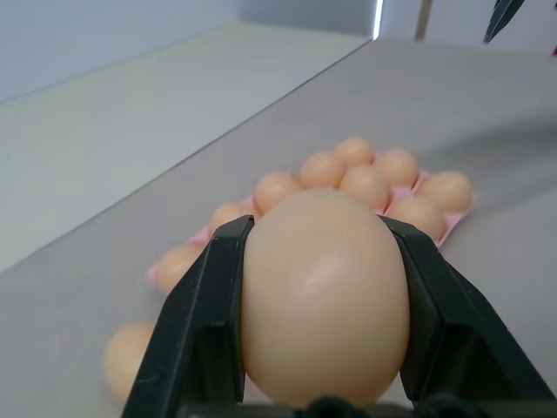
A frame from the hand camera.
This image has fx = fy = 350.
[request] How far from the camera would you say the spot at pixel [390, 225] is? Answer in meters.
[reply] approx. 0.088m
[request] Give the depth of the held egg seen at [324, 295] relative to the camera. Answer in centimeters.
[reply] approx. 6.3cm
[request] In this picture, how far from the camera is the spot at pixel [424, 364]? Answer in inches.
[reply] approx. 2.4in
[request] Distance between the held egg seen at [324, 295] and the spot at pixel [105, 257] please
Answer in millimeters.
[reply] approx. 265mm
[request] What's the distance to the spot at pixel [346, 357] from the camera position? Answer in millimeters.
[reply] approx. 62mm
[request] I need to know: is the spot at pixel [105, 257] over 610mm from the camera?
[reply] nope
